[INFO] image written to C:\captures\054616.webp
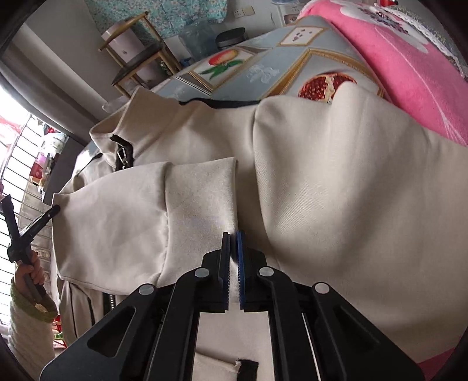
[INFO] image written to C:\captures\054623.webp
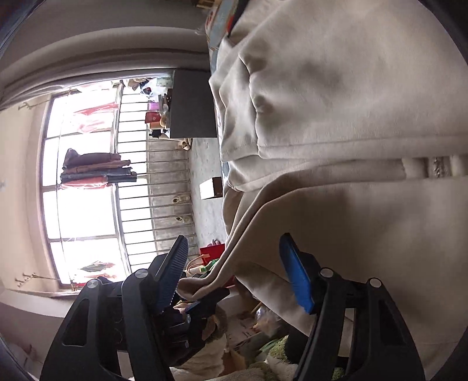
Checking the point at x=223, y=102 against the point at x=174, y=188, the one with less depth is the point at x=223, y=102.
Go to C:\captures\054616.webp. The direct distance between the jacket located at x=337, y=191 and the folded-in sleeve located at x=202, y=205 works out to 9.6 cm.
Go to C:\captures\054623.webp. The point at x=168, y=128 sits 129.1 cm from the camera.
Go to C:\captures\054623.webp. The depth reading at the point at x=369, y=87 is 6.1 cm.
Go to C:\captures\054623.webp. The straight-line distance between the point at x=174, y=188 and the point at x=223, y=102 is 230.0 cm.
